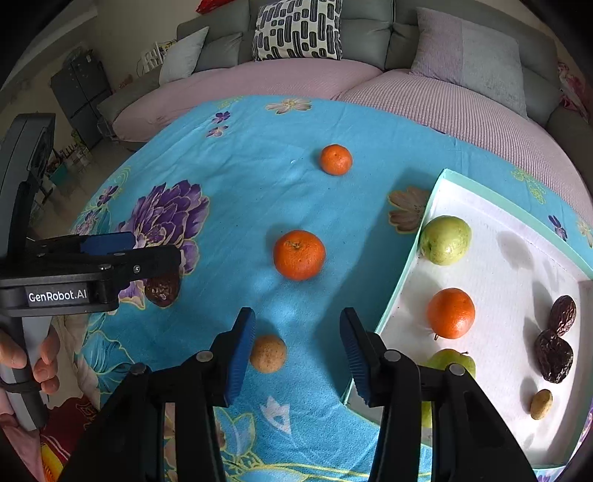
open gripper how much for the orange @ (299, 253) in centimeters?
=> Around 3.7 cm across.
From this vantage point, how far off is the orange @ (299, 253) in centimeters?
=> 15.8 cm or so.
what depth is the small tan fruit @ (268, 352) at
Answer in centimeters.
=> The depth is 13.3 cm.
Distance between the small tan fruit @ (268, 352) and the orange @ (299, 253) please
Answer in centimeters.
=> It's about 7.0 cm.
